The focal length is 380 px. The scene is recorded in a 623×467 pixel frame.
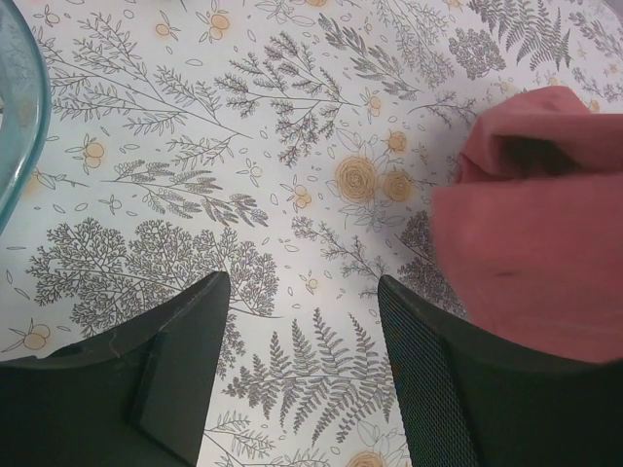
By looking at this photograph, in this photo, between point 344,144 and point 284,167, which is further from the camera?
point 344,144

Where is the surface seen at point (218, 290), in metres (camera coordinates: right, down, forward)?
(-0.030, 0.019, 0.136)

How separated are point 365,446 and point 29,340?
24.7cm

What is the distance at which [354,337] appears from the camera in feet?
0.994

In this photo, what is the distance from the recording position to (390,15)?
1.114ft

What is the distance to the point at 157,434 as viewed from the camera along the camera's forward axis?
81 mm

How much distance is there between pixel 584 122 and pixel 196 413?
0.260 meters

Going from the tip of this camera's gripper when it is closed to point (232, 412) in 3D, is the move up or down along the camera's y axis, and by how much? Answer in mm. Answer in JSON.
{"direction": "down", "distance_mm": 103}

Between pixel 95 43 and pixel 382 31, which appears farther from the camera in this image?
pixel 382 31

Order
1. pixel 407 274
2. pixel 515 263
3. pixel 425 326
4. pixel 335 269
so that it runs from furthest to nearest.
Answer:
pixel 407 274, pixel 335 269, pixel 515 263, pixel 425 326

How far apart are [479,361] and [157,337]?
0.066 meters

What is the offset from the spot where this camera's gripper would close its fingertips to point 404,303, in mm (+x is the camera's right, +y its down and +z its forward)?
(30, 1, -40)

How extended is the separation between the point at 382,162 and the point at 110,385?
29.3 cm

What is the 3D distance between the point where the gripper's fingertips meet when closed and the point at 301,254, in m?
0.141

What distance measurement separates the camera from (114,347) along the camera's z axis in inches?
3.01

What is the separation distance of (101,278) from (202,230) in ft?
0.229

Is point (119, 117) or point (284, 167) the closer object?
point (119, 117)

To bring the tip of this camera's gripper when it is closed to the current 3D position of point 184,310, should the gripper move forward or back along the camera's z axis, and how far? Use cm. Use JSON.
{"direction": "back", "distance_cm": 4.8}

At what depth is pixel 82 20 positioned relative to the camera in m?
0.243

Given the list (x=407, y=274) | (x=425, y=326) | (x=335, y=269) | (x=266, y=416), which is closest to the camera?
(x=425, y=326)

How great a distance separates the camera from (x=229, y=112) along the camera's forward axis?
276mm

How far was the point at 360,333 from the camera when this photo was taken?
0.305 m

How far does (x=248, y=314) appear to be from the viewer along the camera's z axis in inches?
10.69

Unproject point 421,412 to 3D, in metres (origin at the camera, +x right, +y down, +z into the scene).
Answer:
(0.029, 0.042, 0.092)

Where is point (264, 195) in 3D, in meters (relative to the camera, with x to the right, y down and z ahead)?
(-0.029, -0.031, 0.282)

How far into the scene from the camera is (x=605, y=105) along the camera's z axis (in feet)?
1.497

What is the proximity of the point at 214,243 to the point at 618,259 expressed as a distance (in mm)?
240
